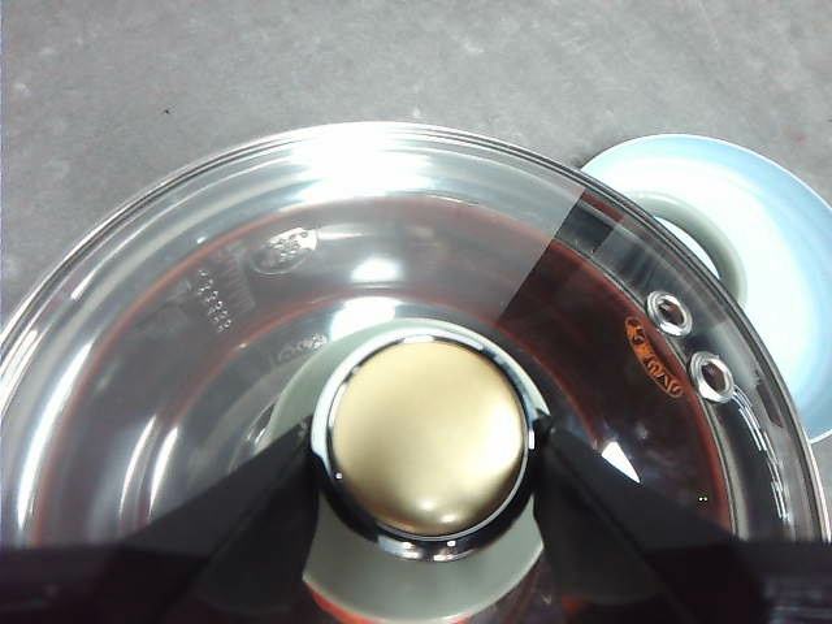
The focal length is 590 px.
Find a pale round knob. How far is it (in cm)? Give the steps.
Pixel: (429, 423)
Edge pixels: (428, 342), (428, 536)
Size in pixels = 536 - 342 = 194 px
Actual size ≈ 3.6 cm
Depth = focal length · actual size / size in pixels = 590 · 3.6 / 194 = 10.9 cm
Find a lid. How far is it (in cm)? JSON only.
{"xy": [195, 328], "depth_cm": 20.9}
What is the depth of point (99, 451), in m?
0.19
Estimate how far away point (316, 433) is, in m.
0.11
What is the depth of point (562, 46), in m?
0.42
